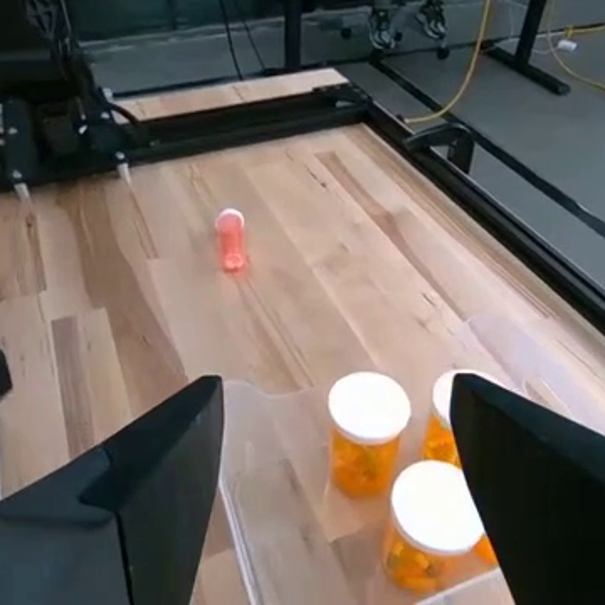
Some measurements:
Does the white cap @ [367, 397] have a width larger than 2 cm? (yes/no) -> yes
